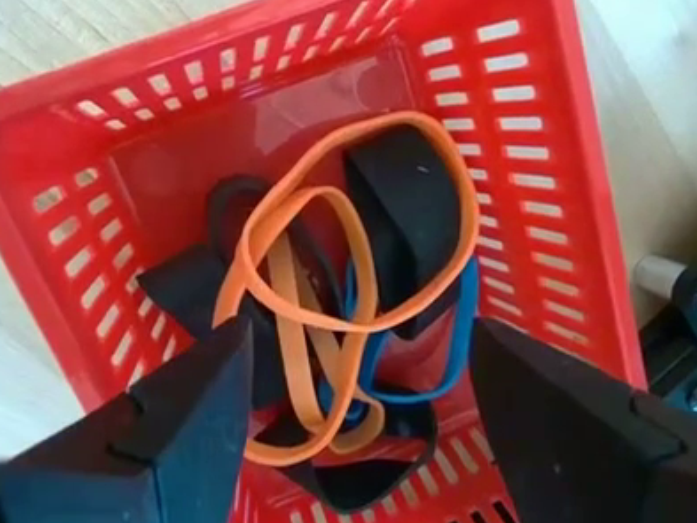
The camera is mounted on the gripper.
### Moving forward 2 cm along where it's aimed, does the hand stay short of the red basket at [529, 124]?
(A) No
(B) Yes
B

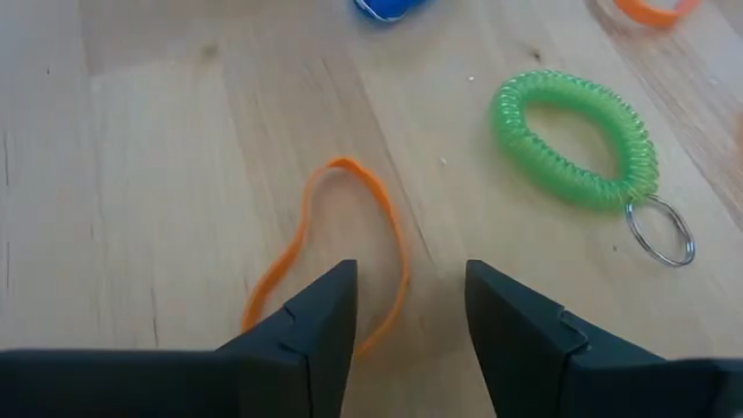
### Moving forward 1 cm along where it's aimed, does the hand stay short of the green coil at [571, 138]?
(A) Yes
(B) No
A

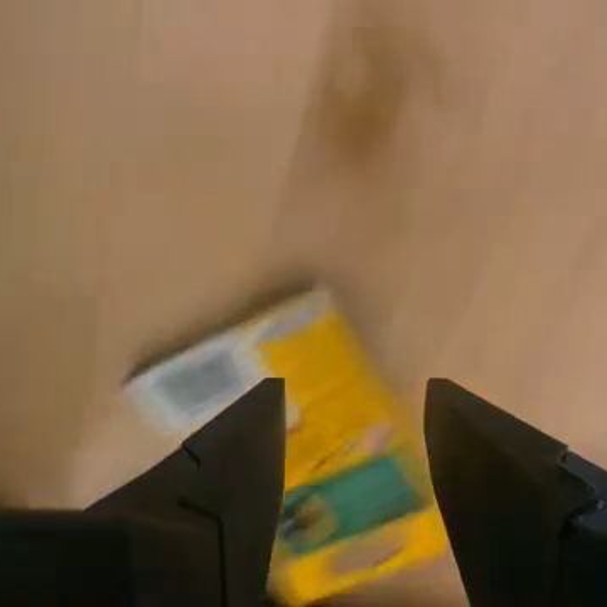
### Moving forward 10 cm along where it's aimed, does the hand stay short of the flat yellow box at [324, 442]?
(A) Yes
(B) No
B

